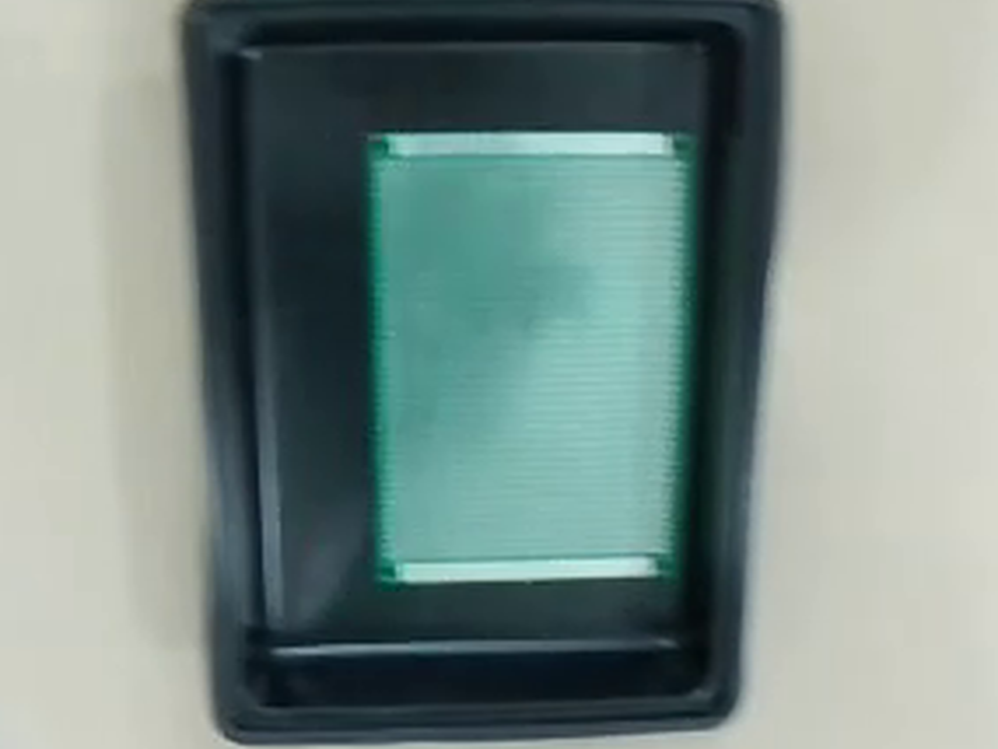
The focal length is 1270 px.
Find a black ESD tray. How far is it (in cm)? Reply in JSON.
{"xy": [348, 635], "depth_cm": 34.7}
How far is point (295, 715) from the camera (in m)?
0.33
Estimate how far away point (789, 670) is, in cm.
35.6
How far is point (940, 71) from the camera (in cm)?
30.5
